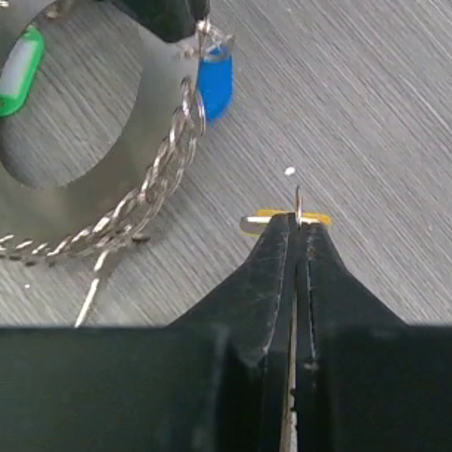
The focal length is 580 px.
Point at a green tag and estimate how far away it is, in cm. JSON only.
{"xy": [19, 70], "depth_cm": 28.1}
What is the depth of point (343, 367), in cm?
3.5
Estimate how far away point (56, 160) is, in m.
0.28
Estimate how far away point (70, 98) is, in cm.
28.5
